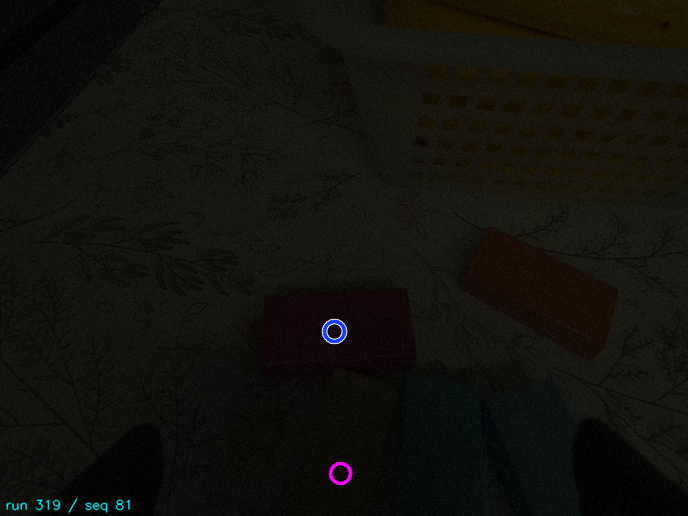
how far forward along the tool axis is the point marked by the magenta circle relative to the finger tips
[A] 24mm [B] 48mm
A
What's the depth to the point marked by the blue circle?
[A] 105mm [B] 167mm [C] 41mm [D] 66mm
B
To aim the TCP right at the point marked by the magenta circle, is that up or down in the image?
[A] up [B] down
B
